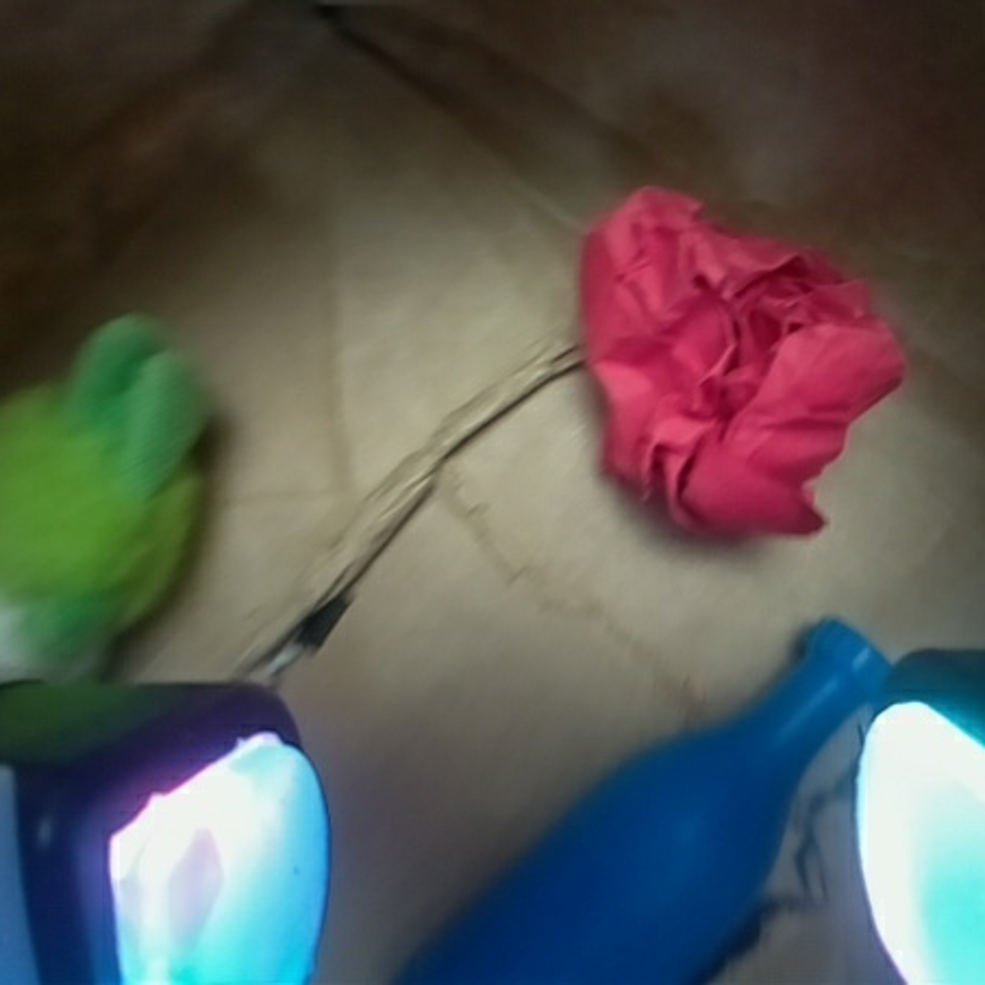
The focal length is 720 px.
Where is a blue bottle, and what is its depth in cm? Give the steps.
Pixel: (636, 896)
Edge pixels: (607, 781), (743, 928)
Apparent size = √((743 - 607)² + (928 - 781)²) = 200 px
Actual size ≈ 3.2 cm
Depth = focal length × actual size / apparent size = 720 × 3.2 / 200 = 11.5 cm
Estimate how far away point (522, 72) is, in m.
0.147
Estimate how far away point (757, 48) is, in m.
0.118
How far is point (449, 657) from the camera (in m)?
0.141
